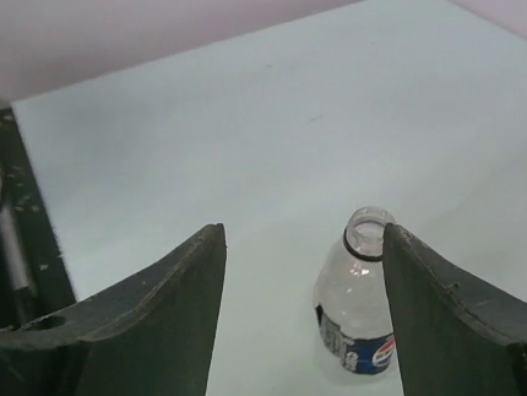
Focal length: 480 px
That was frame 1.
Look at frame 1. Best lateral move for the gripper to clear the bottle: left.
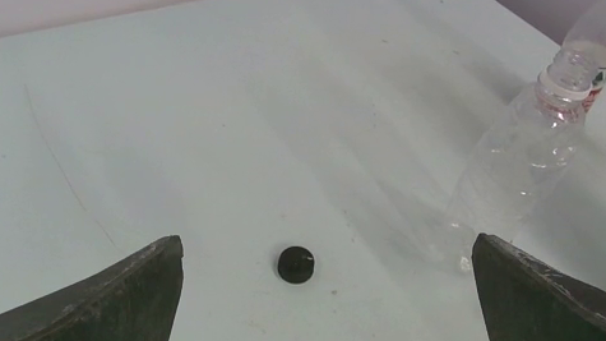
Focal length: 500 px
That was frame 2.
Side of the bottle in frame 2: right.
